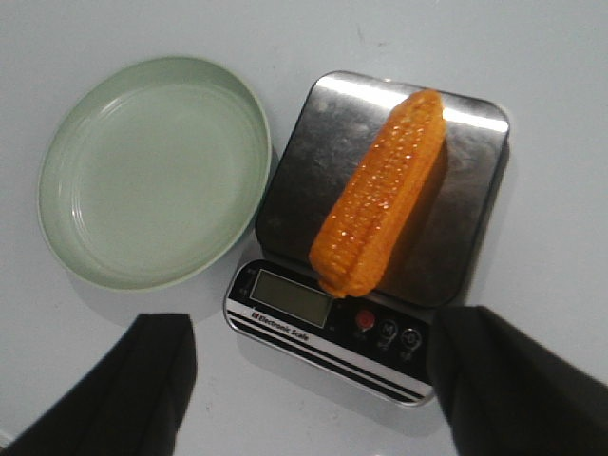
**Question:** Camera-wise, the scale located at (368, 339) or the green plate located at (157, 163), which is closer? Answer in a sentence.
**Answer:** The nearer to the camera, of the scale located at (368, 339) and the green plate located at (157, 163), is the scale.

**Question:** Can I get the width of the corn located at (353, 244), in mm? Answer in a sentence.
**Answer:** The corn located at (353, 244) has a width of 40 mm.

**Question:** How long do you think the corn located at (353, 244) is, in mm? Answer in a sentence.
**Answer:** From one end to the other, the corn located at (353, 244) is roughly 136 mm.

**Question:** How far does the camera sit from the corn located at (353, 244), in mm? Answer in a sentence.
**Answer:** The camera sees the corn located at (353, 244) at a depth of 253 mm.

